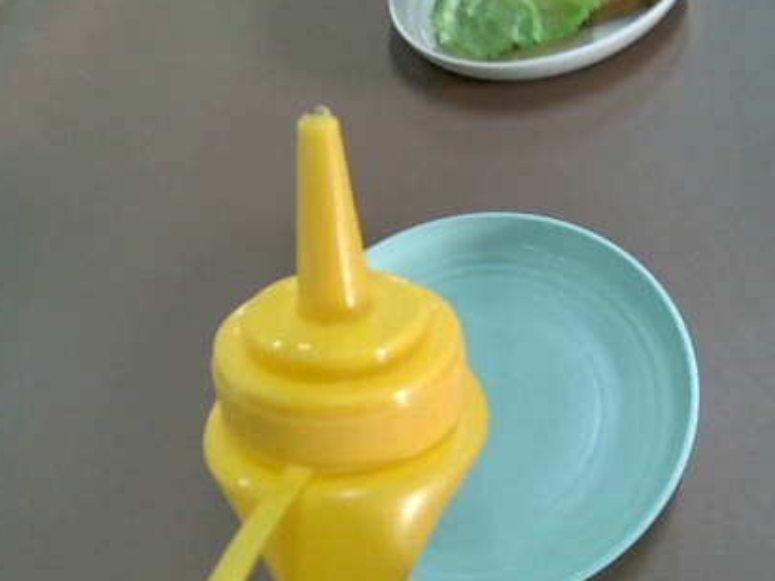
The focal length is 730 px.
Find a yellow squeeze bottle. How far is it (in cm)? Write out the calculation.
Position in the image: (346, 385)
Endpoints: (214, 406), (450, 493)
Size in the image = √((450 − 214)² + (493 − 406)²) = 252 px
Physical size ≈ 3.9 cm
Depth = focal length × physical size ÷ size in the image = 730 × 3.9 ÷ 252 = 11.3 cm
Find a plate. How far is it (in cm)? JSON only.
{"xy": [583, 358], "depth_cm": 34.1}
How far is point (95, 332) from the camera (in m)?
0.438
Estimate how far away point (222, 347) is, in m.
0.115
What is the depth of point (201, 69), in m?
0.552
